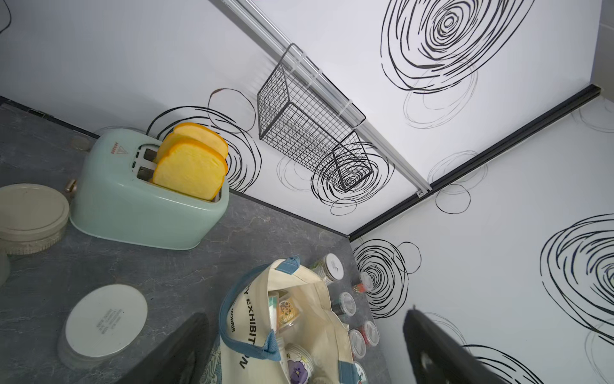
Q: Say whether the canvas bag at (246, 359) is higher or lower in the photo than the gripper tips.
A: lower
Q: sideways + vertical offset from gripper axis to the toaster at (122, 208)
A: 293 mm to the left / 87 mm down
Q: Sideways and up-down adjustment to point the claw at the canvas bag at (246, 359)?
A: 91 mm to the left / 277 mm down
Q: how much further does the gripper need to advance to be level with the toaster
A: 236 mm
